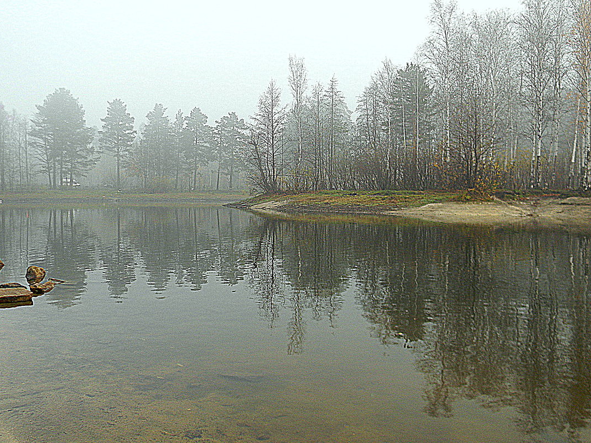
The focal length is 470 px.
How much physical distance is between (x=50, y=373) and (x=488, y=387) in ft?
15.0

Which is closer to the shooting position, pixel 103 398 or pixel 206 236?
pixel 103 398

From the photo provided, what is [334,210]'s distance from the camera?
32390mm

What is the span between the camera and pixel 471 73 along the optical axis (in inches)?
1342

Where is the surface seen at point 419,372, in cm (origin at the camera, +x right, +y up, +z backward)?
(131, -160, -500)

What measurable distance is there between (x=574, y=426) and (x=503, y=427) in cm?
56

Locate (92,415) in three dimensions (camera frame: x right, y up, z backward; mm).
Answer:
(-1797, -1721, -4174)

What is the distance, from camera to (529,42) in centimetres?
2981

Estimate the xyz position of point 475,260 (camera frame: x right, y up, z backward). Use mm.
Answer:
(4517, -971, -11868)

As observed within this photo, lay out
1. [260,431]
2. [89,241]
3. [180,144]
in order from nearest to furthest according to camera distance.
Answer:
[260,431]
[89,241]
[180,144]

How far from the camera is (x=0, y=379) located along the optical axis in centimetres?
493

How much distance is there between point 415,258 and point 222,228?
505 inches

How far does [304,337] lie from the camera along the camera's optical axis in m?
6.25

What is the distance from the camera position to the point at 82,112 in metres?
71.7

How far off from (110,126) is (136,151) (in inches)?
221

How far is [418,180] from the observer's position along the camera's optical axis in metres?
33.4

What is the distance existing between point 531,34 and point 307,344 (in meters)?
29.8

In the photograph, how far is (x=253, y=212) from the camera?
3686 centimetres

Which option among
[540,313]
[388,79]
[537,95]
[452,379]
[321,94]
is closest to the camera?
[452,379]

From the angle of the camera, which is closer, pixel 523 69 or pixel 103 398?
pixel 103 398

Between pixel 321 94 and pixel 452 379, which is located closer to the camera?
pixel 452 379

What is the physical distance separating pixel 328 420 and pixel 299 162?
39925 mm

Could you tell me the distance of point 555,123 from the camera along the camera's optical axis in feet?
96.1
